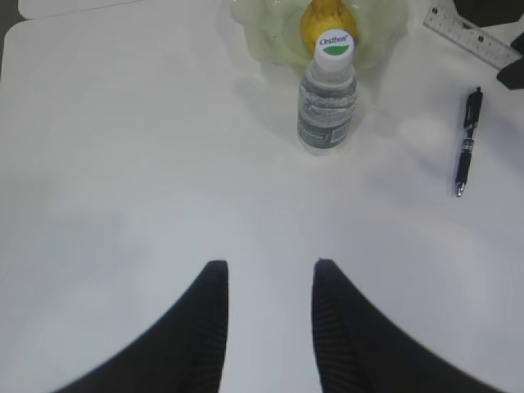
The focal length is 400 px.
in-hand camera vertical offset from the gripper axis to the bottle (cm): up 2
lateral move to align with the bottle (cm): right 6
